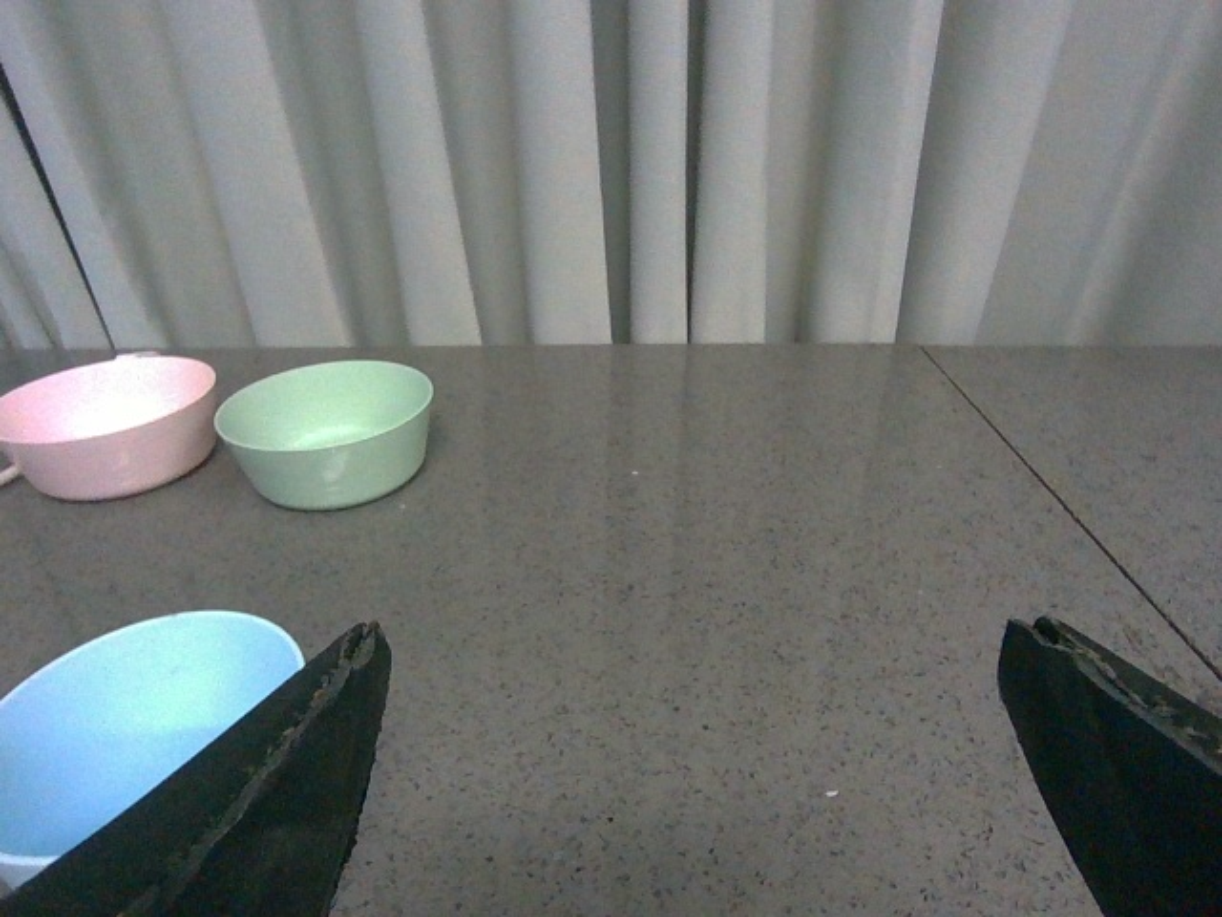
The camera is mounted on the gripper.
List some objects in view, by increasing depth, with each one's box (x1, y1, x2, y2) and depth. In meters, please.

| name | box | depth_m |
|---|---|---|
| light blue cup | [0, 611, 304, 888] | 0.211 |
| pink cup | [0, 353, 216, 501] | 0.479 |
| light green cup | [214, 361, 433, 510] | 0.479 |

